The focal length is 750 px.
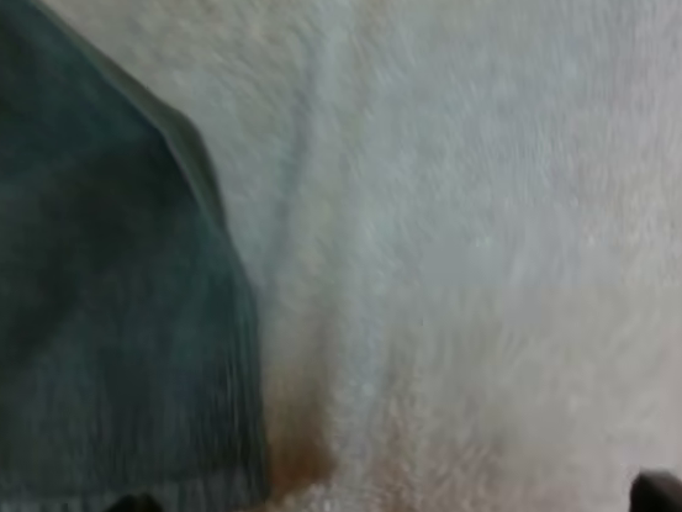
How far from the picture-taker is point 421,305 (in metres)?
0.252

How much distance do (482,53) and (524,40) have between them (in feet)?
0.050

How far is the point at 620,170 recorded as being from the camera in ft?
0.840

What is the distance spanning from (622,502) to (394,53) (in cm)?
16.9

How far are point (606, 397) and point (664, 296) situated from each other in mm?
39

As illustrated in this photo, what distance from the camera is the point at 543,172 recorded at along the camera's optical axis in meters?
0.257

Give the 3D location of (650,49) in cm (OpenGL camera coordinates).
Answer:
(10.7, 7.1, -26.2)

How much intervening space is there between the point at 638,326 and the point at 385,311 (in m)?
0.084

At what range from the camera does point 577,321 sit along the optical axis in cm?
24.9

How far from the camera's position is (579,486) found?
0.240 metres

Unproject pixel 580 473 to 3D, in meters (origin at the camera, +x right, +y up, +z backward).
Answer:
(0.078, -0.070, -0.241)

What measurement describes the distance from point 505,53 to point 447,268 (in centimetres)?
7.8

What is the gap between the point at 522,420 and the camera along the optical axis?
0.803 ft

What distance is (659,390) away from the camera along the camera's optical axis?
0.245m

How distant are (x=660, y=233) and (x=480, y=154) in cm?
6.6

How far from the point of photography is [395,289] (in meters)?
0.253

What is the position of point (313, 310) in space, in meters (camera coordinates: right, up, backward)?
(-0.009, -0.018, -0.254)

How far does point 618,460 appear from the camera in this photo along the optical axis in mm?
241
